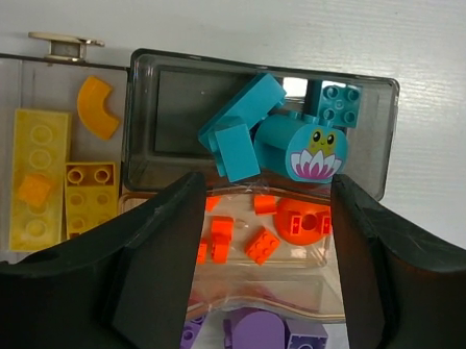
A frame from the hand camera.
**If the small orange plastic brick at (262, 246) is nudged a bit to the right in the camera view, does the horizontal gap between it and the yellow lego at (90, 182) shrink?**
No

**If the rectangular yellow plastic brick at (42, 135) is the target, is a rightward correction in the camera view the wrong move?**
Yes

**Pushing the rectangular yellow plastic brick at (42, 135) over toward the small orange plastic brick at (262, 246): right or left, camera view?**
Right

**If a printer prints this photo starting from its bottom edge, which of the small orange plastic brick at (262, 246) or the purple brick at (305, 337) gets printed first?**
The purple brick

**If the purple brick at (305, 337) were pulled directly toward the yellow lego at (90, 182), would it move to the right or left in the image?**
Left

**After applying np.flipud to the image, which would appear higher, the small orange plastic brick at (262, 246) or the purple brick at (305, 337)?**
The purple brick

